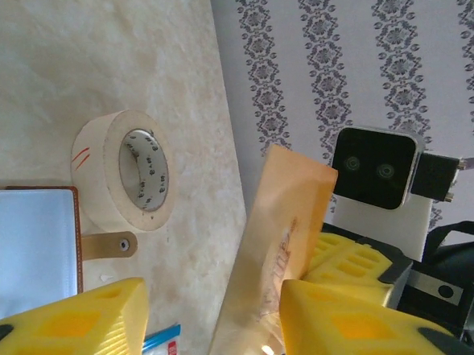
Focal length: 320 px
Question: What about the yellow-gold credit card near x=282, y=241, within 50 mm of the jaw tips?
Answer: Yes.

